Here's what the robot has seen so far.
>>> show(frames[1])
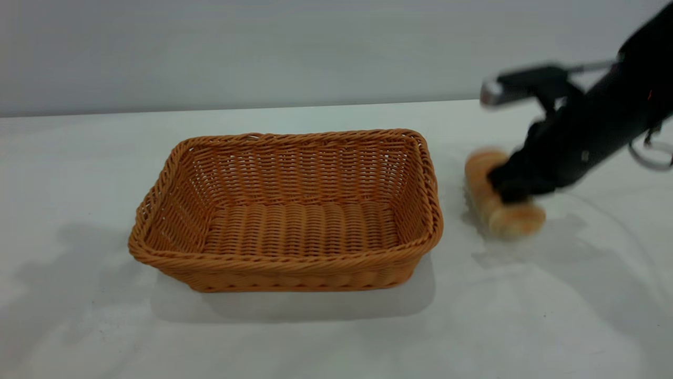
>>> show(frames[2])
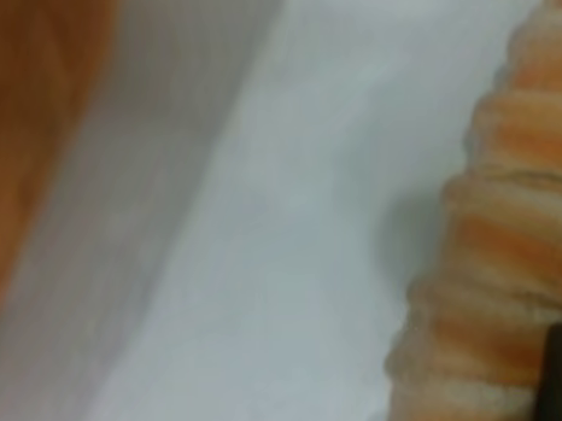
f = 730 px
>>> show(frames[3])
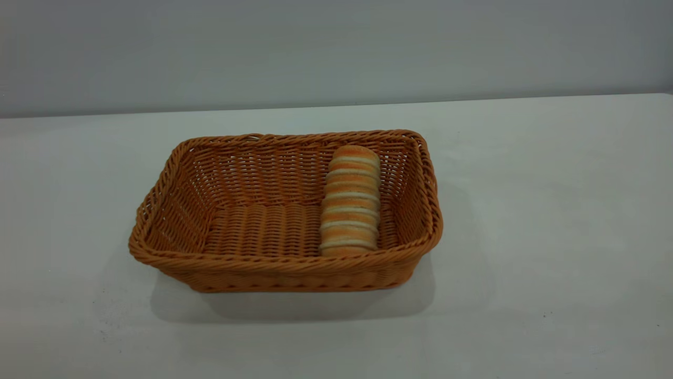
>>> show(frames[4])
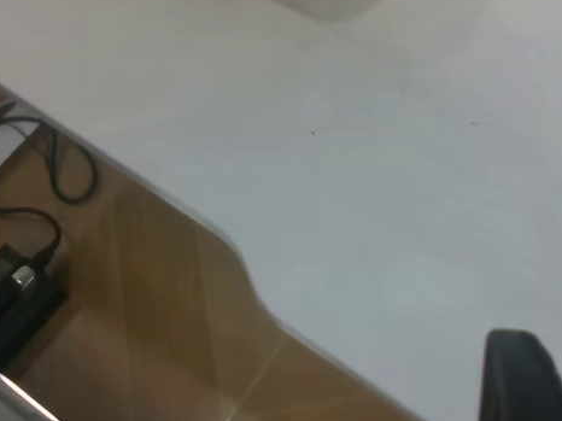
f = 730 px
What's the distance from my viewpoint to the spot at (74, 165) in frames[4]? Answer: 139.9 cm
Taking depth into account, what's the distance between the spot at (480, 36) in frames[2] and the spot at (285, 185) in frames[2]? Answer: 6.0 cm
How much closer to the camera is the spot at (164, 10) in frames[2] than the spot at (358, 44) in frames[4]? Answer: 29.7 cm
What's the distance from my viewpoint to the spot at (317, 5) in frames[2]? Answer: 18.2 cm
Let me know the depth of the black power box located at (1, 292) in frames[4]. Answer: 124.4 cm
